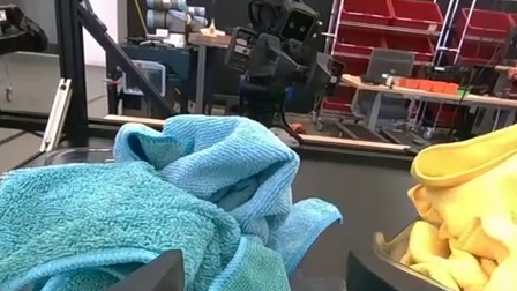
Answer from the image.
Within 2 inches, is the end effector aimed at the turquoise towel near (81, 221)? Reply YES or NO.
NO.

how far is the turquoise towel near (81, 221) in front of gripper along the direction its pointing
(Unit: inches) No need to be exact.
3 inches.

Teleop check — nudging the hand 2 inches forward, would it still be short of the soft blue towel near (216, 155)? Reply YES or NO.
YES.

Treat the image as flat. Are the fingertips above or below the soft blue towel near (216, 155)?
In the image, the fingertips are below the soft blue towel near (216, 155).

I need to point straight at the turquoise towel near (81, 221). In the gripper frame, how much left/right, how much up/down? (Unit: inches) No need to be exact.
3 inches left, 1 inch down.

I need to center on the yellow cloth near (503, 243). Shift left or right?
Right.

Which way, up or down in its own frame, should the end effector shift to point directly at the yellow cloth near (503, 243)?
It's down.

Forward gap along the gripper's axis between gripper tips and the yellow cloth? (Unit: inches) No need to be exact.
5 inches.

